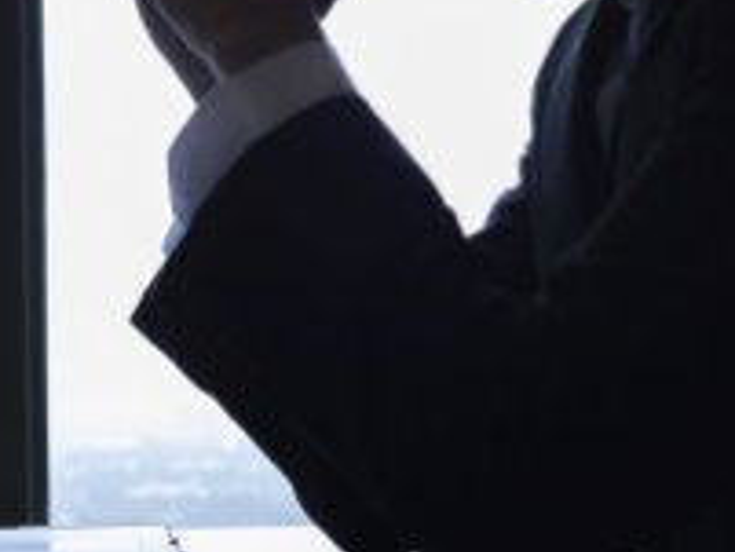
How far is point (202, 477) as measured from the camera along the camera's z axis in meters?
1.87

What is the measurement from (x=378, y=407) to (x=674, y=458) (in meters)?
0.12

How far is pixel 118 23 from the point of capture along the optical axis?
6.57 feet

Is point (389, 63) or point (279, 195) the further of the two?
point (389, 63)

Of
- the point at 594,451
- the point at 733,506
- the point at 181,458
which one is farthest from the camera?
the point at 181,458

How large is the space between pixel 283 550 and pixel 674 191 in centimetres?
42

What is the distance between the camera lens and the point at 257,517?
1.86 m

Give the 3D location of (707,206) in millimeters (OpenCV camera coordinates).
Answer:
(143, -30, 812)

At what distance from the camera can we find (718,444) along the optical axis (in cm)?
80

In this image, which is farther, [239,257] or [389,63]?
[389,63]

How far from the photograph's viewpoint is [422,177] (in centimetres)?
85

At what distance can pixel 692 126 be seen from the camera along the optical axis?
843 millimetres

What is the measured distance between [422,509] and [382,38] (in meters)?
1.17

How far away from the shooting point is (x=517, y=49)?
1.95 metres

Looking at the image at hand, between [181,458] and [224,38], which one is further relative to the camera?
[181,458]

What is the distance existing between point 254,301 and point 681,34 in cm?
29

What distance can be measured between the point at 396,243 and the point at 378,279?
0.7 inches

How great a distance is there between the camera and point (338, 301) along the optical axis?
0.81 meters

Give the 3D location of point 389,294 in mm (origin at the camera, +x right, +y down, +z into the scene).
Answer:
(9, 8, 808)

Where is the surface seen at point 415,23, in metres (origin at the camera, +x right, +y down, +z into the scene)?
(0.05, -0.26, 1.93)

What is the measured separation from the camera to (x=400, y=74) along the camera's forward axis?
75.4 inches

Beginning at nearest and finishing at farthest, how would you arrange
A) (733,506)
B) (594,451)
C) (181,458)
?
(594,451), (733,506), (181,458)

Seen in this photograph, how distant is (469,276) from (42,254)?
121cm
